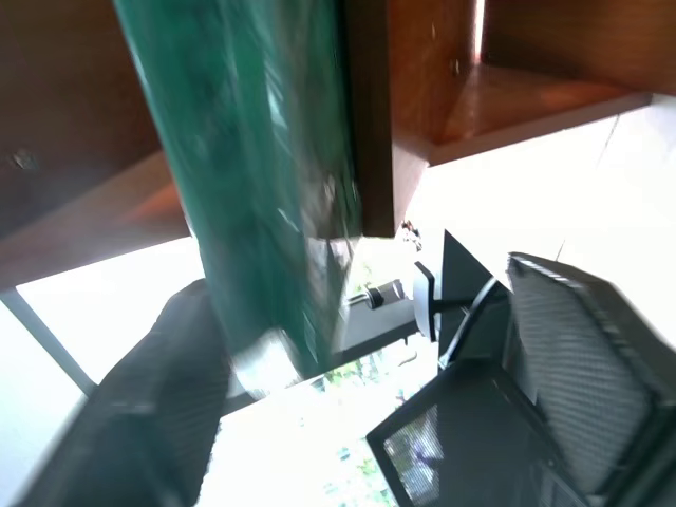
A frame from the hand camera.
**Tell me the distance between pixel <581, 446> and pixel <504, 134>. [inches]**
Looks like 5.9 inches.

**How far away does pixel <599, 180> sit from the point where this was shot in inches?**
9.9 inches.

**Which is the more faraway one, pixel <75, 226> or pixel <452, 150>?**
It would be pixel <452, 150>.

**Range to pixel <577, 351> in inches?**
Close to 2.9 inches.

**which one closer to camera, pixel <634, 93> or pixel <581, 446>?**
Pixel <581, 446> is in front.

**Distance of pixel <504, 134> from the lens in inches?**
7.5 inches, roughly.

